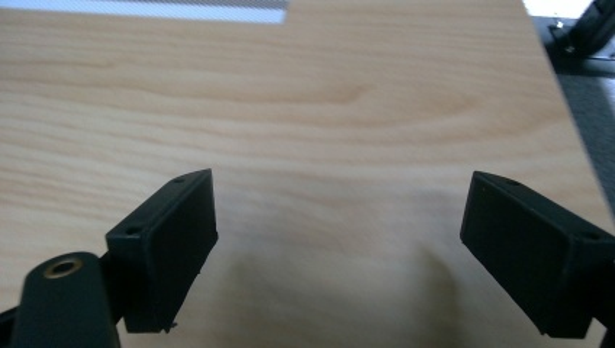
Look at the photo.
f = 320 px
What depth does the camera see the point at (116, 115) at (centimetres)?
~14.8 centimeters
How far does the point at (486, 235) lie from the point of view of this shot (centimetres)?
~8.4 centimeters
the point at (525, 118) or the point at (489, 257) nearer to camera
The point at (489, 257)
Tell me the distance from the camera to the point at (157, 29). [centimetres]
~18.2 centimeters
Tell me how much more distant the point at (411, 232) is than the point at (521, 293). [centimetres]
~4.1 centimeters
